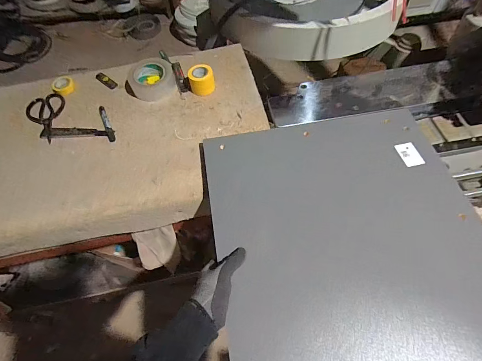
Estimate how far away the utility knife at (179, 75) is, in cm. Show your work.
Opposite edges: (176, 62), (185, 92)
Actual size parallel to the image plane ≈ 9.1 cm
Size in the image = sqrt((185 - 176)^2 + (92 - 62)^2) = 31 px
Focal length ≈ 290 px
Distance = focal length * actual size / size in the image = 290 * 9.1 / 31 = 85.1 cm
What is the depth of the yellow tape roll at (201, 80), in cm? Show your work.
Opposite edges: (201, 64), (201, 96)
Actual size parallel to the image plane ≈ 8.6 cm
Size in the image = 96 - 64 = 32 px
Distance = focal length * actual size / size in the image = 290 * 8.6 / 32 = 77.9 cm
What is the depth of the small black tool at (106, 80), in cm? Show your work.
Opposite edges: (97, 74), (116, 87)
Actual size parallel to the image plane ≈ 6.8 cm
Size in the image = sqrt((116 - 97)^2 + (87 - 74)^2) = 23 px
Distance = focal length * actual size / size in the image = 290 * 6.8 / 23 = 85.7 cm
